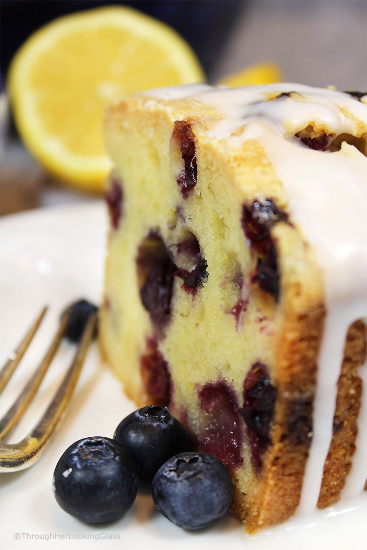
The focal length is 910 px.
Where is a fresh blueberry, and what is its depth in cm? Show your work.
Position in the image: (95, 480)
Opposite edges: (93, 523), (97, 437)
Apparent span = sqrt((97 - 93)**2 + (523 - 437)**2) = 86 px
True span ~ 1.5 cm
Distance = focal length * true span / apparent span = 910 * 1.5 / 86 = 15.9 cm
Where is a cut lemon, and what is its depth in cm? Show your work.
Position in the image: (88, 83)
Opposite edges: (26, 144), (158, 21)
Apparent span = sqrt((158 - 26)**2 + (144 - 21)**2) = 180 px
True span ~ 5.9 cm
Distance = focal length * true span / apparent span = 910 * 5.9 / 180 = 29.8 cm
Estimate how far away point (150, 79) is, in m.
0.30
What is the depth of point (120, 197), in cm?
19.9
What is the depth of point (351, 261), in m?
0.15
